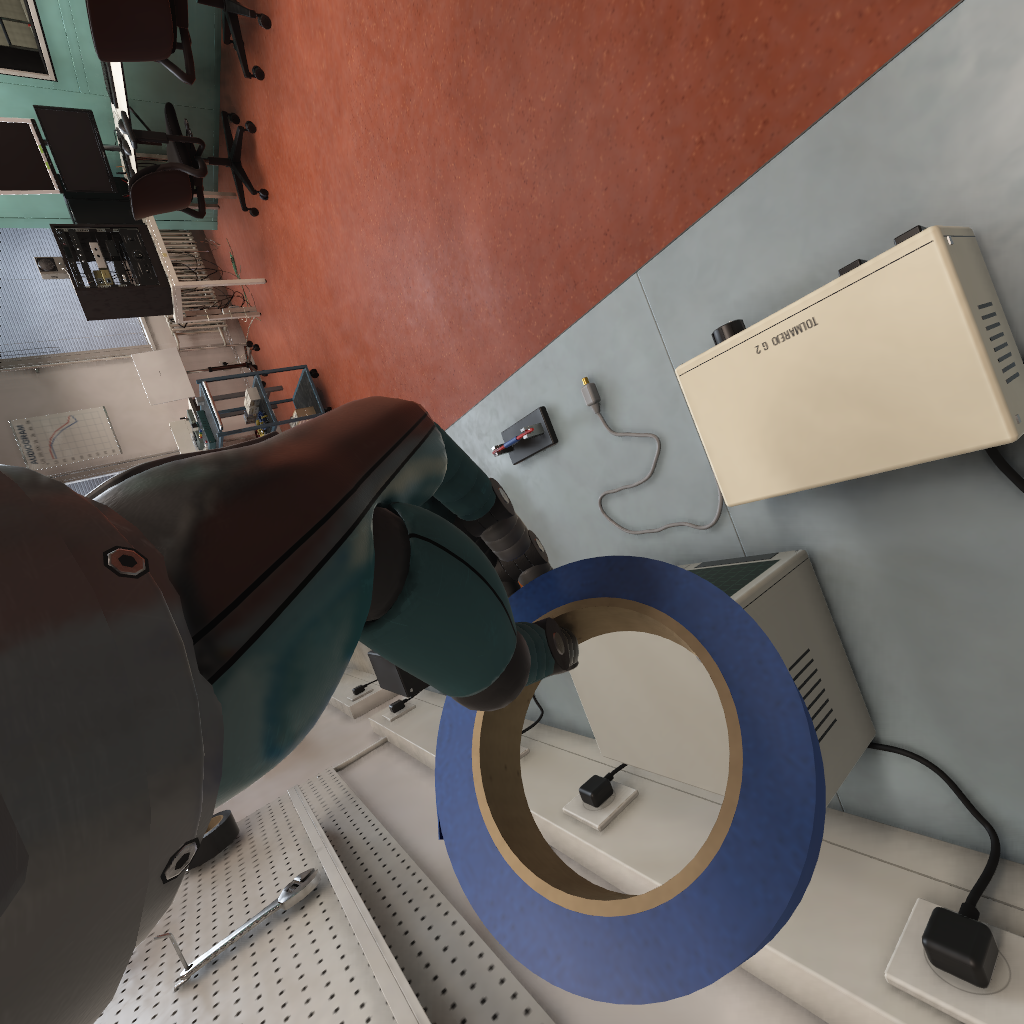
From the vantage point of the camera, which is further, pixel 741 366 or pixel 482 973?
pixel 482 973

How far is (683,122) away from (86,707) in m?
1.67

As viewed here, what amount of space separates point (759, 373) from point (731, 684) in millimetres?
345

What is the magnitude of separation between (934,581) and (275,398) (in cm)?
603.4

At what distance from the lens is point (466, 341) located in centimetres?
231.1

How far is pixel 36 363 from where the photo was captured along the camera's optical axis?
15.390ft

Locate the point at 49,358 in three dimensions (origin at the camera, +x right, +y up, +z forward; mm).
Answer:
(-4463, 1481, 4758)

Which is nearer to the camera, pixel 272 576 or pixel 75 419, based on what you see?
pixel 272 576

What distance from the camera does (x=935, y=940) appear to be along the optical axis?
372 mm

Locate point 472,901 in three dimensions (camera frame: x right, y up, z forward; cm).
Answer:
(-1.1, -10.7, 13.6)

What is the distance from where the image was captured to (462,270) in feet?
7.12

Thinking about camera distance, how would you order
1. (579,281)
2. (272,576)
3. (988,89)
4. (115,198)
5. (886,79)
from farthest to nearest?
(115,198) > (579,281) > (886,79) > (988,89) > (272,576)

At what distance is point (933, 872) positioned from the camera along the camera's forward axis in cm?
45.4

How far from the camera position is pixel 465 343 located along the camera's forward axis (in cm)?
232.2

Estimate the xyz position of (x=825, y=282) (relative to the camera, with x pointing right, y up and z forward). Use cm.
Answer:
(26.5, 19.4, 41.7)

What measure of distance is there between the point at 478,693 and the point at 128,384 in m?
6.47

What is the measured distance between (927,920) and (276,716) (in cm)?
59.9

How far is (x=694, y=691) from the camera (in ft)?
1.55

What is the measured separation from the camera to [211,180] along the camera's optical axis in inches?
182.09

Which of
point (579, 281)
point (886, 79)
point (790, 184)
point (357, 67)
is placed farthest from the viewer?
point (357, 67)

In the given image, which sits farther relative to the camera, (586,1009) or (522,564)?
(586,1009)

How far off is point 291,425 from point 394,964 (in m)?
4.38

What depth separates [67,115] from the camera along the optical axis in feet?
11.21
